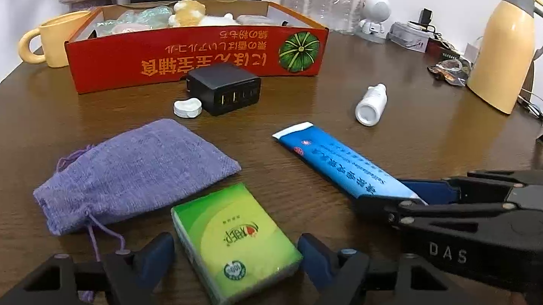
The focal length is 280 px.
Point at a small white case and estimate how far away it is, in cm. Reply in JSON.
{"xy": [186, 108], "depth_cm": 26.6}
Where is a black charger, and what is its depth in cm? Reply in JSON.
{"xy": [224, 86], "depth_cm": 26.2}
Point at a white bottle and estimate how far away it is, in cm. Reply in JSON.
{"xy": [371, 104], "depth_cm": 27.0}
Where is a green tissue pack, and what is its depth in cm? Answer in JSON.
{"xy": [234, 242], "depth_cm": 14.6}
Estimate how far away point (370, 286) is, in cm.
9.0
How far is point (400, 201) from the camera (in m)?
0.15
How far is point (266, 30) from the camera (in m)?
0.31
